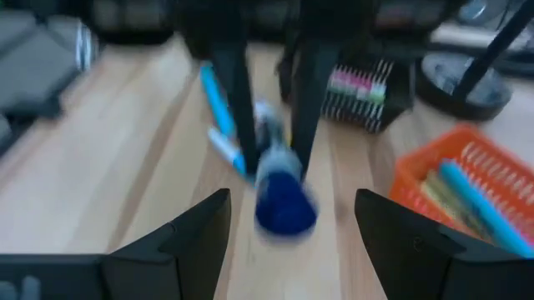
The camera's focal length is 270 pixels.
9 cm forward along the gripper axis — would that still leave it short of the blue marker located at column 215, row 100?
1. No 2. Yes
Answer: 2.
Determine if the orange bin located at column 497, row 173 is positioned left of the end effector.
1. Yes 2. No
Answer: 2.
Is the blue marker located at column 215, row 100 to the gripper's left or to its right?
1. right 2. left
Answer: 2.
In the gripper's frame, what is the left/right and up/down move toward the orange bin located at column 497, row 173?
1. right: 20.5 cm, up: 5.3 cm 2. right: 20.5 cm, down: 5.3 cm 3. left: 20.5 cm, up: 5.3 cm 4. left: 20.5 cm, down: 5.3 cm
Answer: 2.
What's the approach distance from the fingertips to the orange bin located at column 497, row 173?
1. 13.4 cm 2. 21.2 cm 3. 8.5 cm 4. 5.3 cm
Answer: 1.
